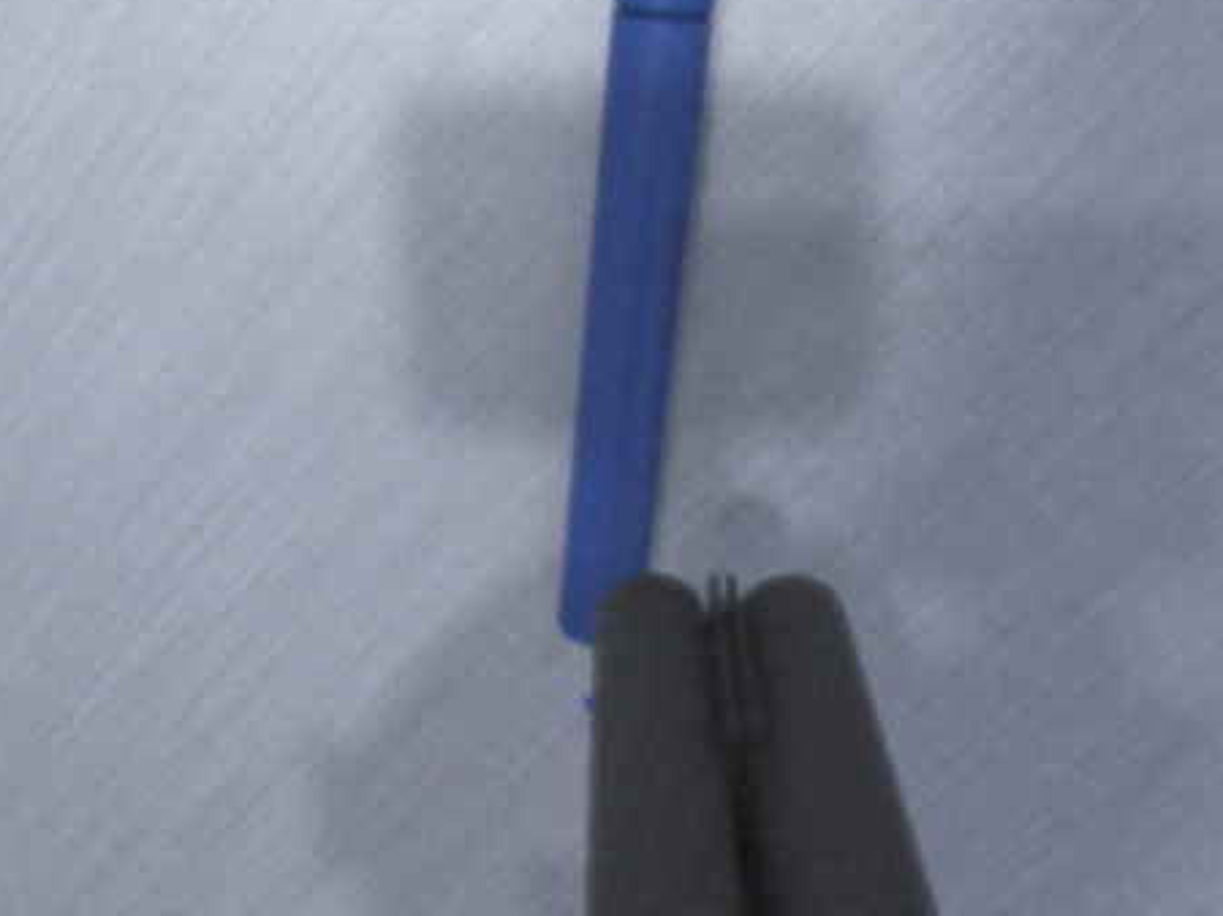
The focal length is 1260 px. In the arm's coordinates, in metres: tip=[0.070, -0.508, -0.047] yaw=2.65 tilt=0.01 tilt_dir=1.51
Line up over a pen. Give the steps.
Pen: pixel (637, 254)
Going straight down, the gripper lands at: (686, 469)
Offset right in the picture ≈ -0.007 m
Offset up in the picture ≈ 0.029 m
Picture right, in the arm's axes = (cos(yaw), sin(yaw)) = (cos(2.65), sin(2.65)) = (-0.882, 0.472)
Picture up, in the arm's axes = (-sin(yaw), cos(yaw)) = (-0.472, -0.882)
Move = offset right × picture right + offset up × picture up = -0.007 × (-0.882, 0.472) + 0.029 × (-0.472, -0.882) = (-0.008, -0.029) m
Goal = tip + move = (0.070, -0.508) + (-0.008, -0.029) = (0.062, -0.537) m
Length of the move = √((-0.008)² + (-0.029)²) = 0.030 m
Already lined up (within 0.02 m)? 0.030 ≥ 0.02, so no
